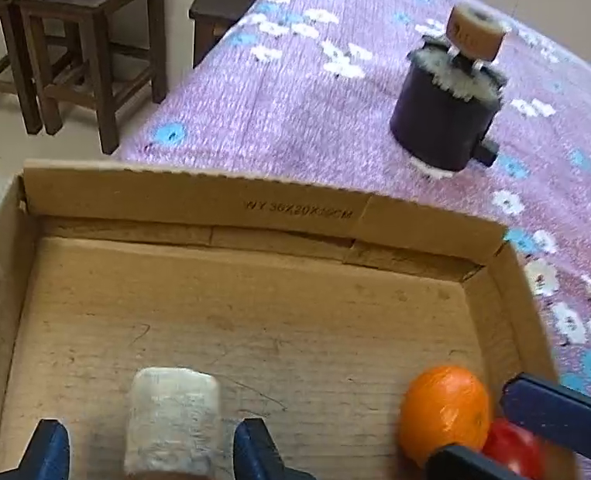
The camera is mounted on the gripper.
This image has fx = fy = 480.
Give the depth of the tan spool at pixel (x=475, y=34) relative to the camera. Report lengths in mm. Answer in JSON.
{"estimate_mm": 237}
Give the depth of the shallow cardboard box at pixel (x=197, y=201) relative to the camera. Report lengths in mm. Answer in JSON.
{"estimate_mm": 167}
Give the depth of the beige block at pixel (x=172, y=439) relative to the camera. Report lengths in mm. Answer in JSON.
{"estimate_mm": 111}
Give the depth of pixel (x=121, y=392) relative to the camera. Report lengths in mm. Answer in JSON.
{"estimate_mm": 140}
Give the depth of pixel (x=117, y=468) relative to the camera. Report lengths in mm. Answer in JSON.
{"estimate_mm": 125}
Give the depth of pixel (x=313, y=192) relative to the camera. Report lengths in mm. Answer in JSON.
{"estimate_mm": 172}
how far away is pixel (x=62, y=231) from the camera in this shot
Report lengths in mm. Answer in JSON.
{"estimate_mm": 165}
